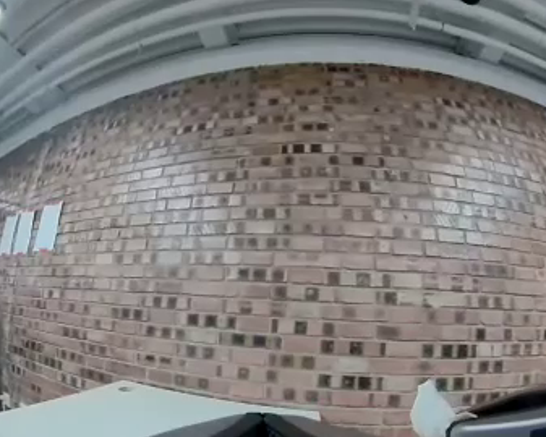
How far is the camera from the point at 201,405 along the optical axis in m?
0.612

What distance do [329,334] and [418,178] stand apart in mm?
721

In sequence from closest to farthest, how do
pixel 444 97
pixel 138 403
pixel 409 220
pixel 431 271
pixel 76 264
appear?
pixel 138 403 → pixel 431 271 → pixel 409 220 → pixel 76 264 → pixel 444 97

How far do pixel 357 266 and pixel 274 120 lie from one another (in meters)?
0.757

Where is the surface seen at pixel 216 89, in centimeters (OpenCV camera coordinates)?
(-29.4, -71.7, 132.6)

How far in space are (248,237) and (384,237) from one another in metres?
0.508

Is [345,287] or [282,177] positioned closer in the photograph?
[345,287]

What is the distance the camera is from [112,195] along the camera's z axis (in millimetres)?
1138

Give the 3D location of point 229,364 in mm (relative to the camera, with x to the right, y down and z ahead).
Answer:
(-154, 512, 743)

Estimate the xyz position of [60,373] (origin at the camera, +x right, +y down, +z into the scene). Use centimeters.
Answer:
(-106.6, 68.9, 78.5)

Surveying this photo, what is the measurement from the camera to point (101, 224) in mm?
1080

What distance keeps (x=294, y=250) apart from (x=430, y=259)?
50.7cm

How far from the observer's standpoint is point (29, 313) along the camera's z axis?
0.946 meters

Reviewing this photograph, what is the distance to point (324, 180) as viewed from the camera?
99.8cm

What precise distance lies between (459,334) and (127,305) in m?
1.318

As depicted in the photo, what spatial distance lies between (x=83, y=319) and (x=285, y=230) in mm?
1019

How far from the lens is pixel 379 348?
0.709 m

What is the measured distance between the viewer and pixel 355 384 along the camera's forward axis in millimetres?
667

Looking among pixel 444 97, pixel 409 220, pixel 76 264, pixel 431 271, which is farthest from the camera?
pixel 444 97

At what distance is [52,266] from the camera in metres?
1.039

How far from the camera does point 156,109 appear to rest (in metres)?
1.348

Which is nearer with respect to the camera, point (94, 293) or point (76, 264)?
point (94, 293)

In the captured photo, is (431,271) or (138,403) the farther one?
(431,271)
